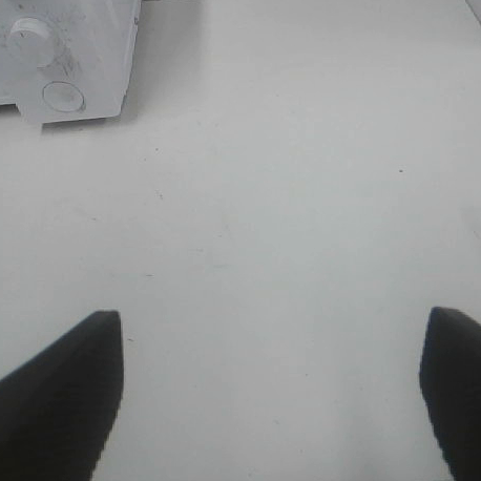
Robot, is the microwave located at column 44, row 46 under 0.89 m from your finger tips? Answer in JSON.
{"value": true}
